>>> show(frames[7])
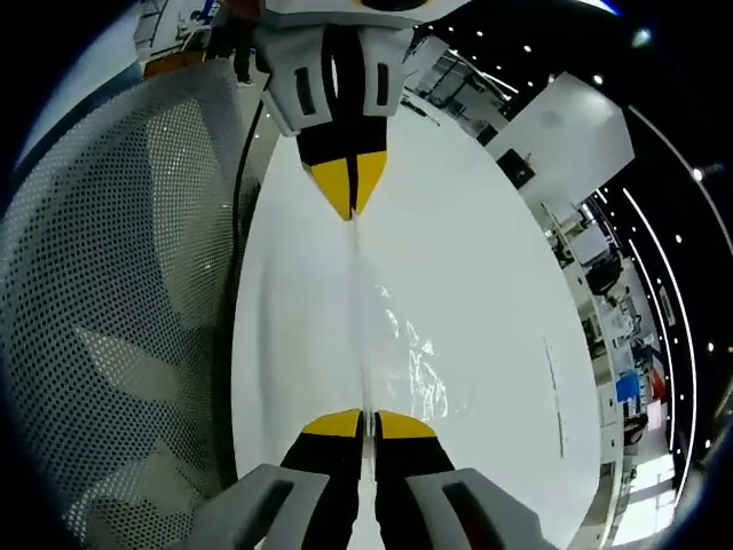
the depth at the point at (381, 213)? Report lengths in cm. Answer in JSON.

{"value_cm": 32.8}

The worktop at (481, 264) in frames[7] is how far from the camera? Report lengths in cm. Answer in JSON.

{"value_cm": 41.2}

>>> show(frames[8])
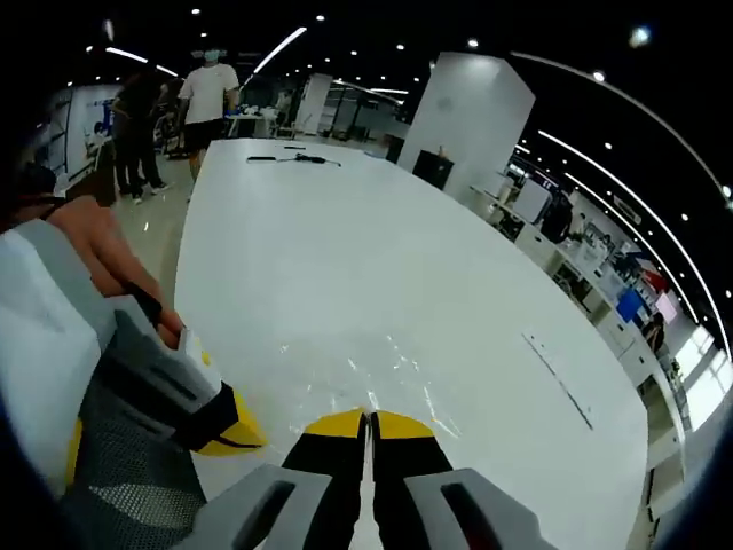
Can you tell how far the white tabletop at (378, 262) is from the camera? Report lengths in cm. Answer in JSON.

{"value_cm": 46.2}

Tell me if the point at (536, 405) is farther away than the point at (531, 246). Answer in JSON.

{"value": false}

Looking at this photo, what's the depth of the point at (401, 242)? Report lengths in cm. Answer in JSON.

{"value_cm": 56.0}

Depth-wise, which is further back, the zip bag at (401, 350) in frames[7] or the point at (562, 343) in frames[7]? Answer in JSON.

{"value": "point at (562, 343) in frames[7]"}

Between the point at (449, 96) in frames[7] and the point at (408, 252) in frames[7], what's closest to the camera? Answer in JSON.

{"value": "point at (408, 252) in frames[7]"}

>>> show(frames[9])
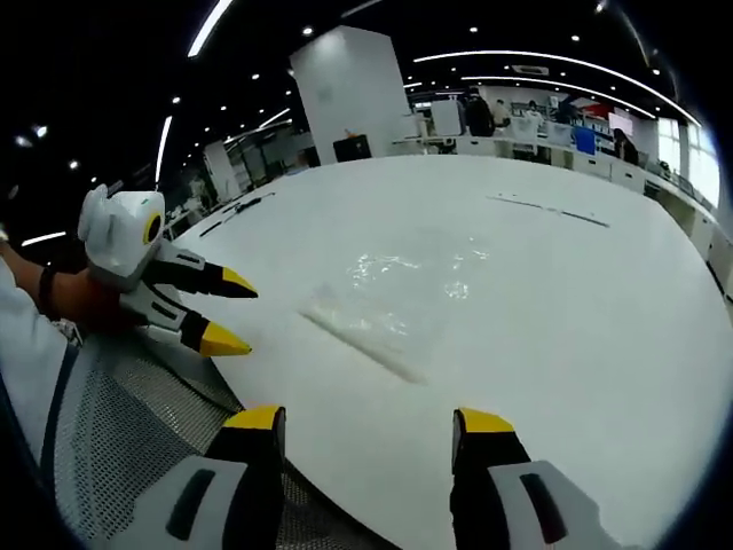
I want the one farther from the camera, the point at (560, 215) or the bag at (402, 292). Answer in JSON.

{"value": "point at (560, 215)"}

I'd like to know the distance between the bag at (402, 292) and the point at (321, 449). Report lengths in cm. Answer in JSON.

{"value_cm": 19.1}

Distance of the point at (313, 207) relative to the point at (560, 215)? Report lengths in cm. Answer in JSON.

{"value_cm": 62.9}

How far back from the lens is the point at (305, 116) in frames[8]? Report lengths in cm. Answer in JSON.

{"value_cm": 385.9}

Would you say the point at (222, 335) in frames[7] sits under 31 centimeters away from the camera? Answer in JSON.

{"value": true}

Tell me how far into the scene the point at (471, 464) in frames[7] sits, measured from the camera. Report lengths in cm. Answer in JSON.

{"value_cm": 21.2}

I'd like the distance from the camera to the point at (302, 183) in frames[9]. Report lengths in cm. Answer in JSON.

{"value_cm": 108.8}

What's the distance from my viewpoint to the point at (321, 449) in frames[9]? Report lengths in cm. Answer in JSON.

{"value_cm": 15.6}

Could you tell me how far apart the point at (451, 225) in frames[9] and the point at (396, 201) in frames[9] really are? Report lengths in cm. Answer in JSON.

{"value_cm": 20.0}

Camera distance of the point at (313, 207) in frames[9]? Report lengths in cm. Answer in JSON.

{"value_cm": 65.6}

